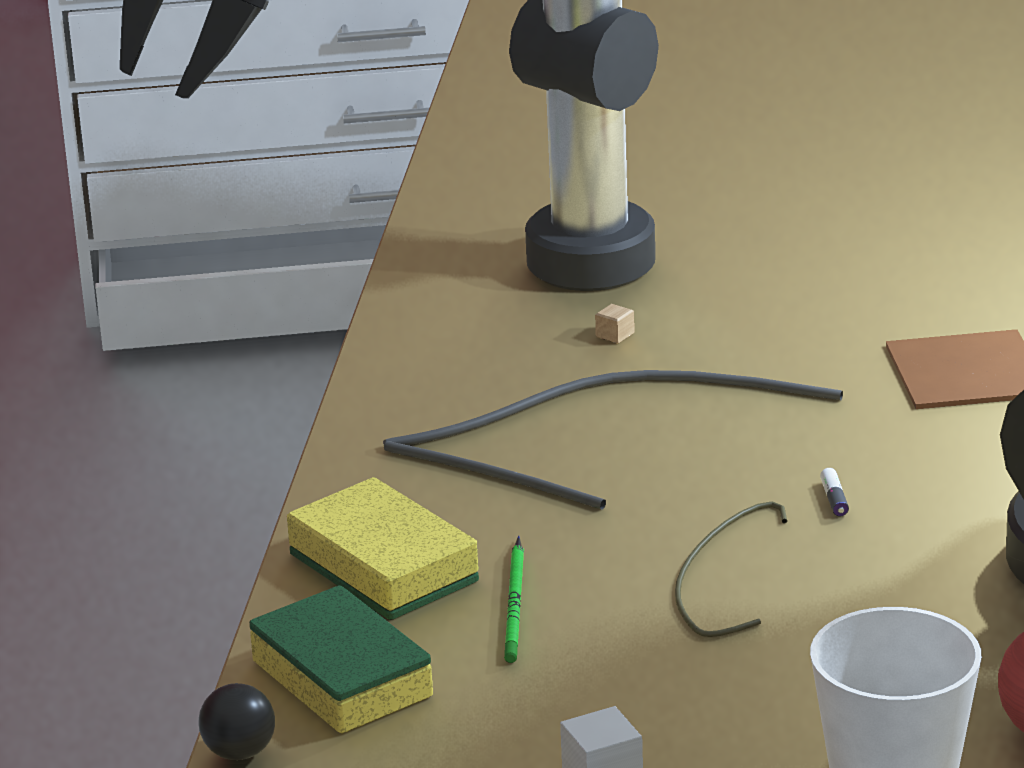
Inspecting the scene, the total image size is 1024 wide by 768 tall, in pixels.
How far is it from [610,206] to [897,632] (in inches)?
24.75

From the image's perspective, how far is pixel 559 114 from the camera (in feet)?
7.353

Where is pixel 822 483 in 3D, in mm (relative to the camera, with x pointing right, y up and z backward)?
(197, -63, -2016)

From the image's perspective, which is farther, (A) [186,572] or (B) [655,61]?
(A) [186,572]

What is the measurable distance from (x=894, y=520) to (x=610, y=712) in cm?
31.2

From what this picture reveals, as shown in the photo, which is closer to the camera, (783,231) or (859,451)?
(859,451)

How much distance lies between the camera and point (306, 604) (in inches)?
73.58

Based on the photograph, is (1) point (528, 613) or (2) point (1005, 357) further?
(2) point (1005, 357)

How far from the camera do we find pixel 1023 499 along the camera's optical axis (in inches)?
74.18

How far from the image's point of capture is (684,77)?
2621mm

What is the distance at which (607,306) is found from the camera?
2.215m

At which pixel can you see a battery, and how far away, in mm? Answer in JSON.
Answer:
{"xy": [834, 492], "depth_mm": 1994}

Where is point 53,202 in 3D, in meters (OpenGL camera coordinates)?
(-0.603, 0.239, -4.186)

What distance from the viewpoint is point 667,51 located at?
267.2 centimetres

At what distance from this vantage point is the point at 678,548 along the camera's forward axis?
77.25 inches

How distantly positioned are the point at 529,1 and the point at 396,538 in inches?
19.00

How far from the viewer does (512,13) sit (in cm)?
276.3

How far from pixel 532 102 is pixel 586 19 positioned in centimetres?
39.0
